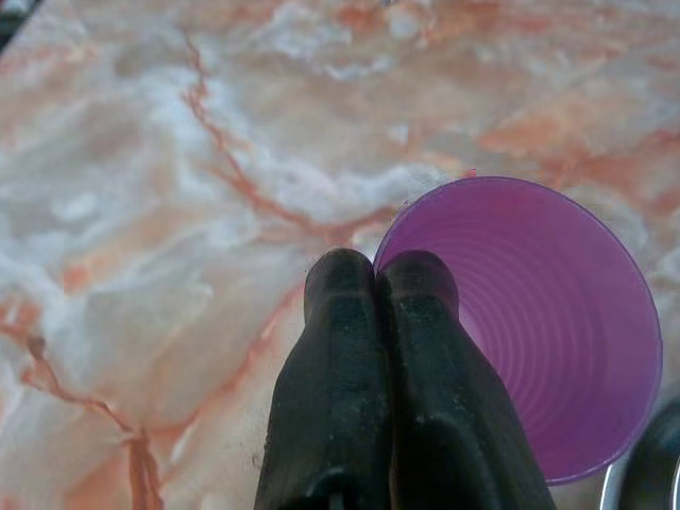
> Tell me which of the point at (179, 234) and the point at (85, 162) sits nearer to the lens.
The point at (179, 234).
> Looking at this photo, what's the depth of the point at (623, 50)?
402 mm.
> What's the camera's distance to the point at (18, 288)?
242 mm.
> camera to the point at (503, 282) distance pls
141 mm.
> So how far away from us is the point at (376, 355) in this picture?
65 mm.
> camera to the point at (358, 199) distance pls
286 mm.
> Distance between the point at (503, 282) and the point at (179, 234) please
202 mm.
